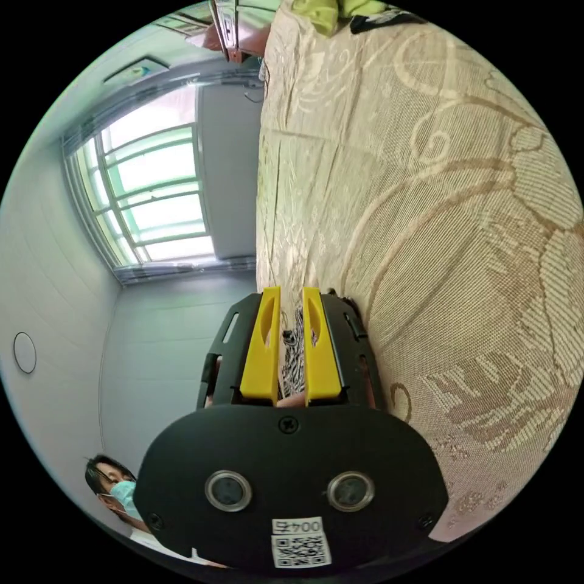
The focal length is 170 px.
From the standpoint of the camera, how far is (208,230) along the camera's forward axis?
2.452m

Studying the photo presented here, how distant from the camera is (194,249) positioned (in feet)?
9.445

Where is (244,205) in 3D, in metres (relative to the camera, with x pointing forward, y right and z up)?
(2.181, -0.709, 1.292)

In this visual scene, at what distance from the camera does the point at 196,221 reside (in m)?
2.429

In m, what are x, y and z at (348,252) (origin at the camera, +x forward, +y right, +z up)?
(0.216, 0.073, 0.057)

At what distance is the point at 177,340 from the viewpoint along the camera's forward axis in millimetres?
2348

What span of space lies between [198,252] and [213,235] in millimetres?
693

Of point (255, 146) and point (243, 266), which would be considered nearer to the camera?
point (255, 146)

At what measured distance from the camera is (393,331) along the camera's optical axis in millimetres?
150

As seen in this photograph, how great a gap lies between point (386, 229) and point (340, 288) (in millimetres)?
116

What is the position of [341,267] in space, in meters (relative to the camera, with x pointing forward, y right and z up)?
(0.239, 0.069, 0.040)

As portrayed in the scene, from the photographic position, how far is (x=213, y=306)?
9.297 feet

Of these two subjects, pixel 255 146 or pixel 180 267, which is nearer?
pixel 255 146

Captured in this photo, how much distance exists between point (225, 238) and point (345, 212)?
9.395 ft

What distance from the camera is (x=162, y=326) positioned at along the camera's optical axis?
7.852 ft

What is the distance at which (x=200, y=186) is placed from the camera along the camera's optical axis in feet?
5.914

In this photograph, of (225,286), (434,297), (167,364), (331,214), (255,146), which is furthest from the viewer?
(225,286)

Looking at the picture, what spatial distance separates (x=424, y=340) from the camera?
11.2 cm

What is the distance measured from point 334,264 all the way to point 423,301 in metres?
0.159

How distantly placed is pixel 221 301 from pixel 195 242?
1214 mm

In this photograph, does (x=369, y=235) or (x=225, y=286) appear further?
(x=225, y=286)

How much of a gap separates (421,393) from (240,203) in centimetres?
261.8

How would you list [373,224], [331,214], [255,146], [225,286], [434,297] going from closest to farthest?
[434,297] < [373,224] < [331,214] < [255,146] < [225,286]
